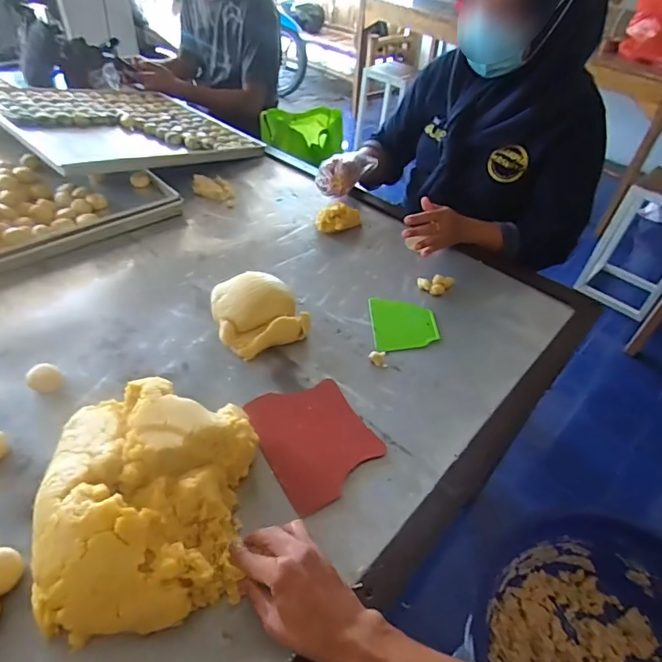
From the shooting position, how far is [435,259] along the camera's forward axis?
84.8cm

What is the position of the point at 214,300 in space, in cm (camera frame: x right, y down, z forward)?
(-17.6, -4.7, 68.2)

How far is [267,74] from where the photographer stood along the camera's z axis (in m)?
1.473

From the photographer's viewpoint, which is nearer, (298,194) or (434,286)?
(434,286)

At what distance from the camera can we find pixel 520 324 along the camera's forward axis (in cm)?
75.6

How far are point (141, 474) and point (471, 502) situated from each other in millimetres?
1019

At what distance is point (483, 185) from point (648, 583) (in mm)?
759

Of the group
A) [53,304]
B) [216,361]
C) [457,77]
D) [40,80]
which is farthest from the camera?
[40,80]

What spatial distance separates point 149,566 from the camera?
1.321 feet

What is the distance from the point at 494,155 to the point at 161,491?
85.5cm

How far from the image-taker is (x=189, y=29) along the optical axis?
1.508m

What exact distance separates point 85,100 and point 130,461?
1102 millimetres

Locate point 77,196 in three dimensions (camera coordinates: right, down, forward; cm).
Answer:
(-49.8, -26.5, 88.8)

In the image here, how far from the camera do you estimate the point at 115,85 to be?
137.7cm

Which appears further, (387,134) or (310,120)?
(310,120)

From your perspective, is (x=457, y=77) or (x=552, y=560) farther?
(x=457, y=77)

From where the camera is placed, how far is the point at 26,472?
1.712 ft

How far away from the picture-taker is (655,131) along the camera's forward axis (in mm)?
2012

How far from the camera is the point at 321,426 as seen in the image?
0.576m

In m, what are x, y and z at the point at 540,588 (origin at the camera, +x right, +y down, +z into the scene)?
(0.351, 0.431, 0.757)

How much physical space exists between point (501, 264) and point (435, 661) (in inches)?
27.33

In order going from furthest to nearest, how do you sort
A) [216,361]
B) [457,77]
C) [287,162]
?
[287,162]
[457,77]
[216,361]

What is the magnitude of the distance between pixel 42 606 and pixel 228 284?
0.447 meters
